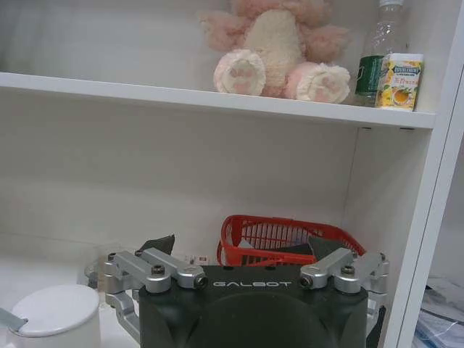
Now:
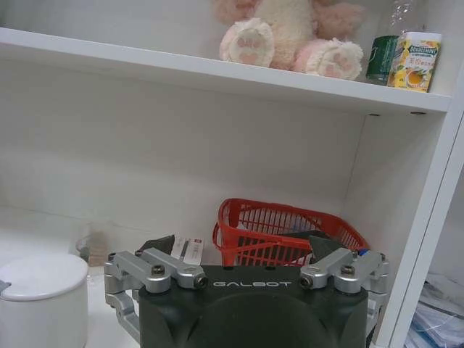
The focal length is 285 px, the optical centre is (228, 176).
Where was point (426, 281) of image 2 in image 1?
[427, 286]
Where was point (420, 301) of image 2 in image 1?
[422, 309]
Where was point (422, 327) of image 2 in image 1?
[426, 335]
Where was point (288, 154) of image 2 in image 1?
[286, 169]
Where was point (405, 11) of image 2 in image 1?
[388, 31]
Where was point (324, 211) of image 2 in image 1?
[324, 222]
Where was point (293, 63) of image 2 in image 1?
[284, 86]
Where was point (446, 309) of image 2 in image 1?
[449, 316]
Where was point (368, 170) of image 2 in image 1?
[364, 182]
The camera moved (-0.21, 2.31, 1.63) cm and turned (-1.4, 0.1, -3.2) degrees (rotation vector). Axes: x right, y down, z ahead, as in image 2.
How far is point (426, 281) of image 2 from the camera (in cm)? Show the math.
Match in image 1: (427, 286)
Lens distortion: small
Corrected for the turn = (427, 286) rotated by (1.4, -0.1, 3.2) degrees = (418, 289)
Disparity in x = 418 − 426 = -8 px, too small to triangulate
Depth ≈ 54.7 cm
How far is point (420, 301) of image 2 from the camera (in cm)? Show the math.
Match in image 1: (422, 309)
Lens distortion: small
Corrected for the turn = (422, 309) rotated by (1.4, -0.1, 3.2) degrees = (412, 311)
Disparity in y = 311 − 301 = 10 px
Pixels from centre = 311 − 176 = 135 px
Depth = (focal length × move down − pixels from centre × move ahead) / disparity = (285 × 2.31 − 135 × 1.63) / 10 = (658.35 − 220.05) / 10 = 438.3 / 10 = 43.8 cm
